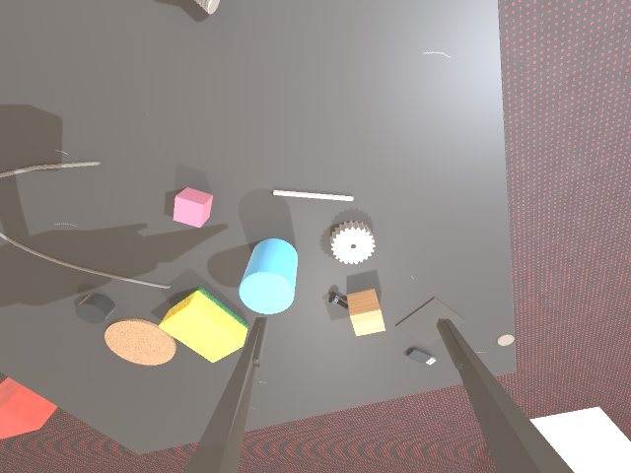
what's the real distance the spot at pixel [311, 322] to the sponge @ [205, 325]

0.132 m.

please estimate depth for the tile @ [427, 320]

0.346 m.

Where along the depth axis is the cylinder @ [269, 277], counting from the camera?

0.233 m.

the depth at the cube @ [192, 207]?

0.240 m.

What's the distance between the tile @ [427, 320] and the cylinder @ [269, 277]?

0.235 m.

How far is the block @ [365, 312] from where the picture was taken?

0.293 m.

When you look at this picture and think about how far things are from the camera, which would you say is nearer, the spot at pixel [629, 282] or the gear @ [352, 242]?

The gear @ [352, 242].

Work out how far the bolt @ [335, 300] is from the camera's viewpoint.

0.313 m.

